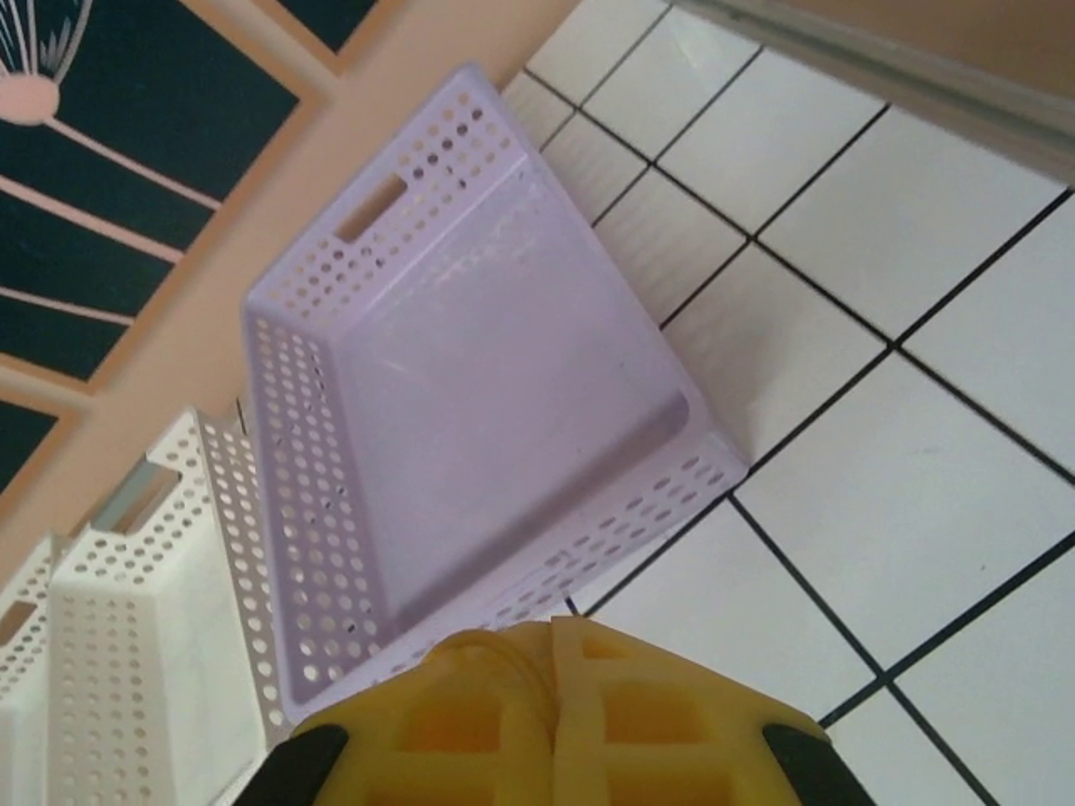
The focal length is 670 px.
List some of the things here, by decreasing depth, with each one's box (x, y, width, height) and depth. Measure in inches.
white plastic basket: [49, 413, 216, 393], 20.4 in
purple plastic basket: [244, 65, 502, 657], 17.2 in

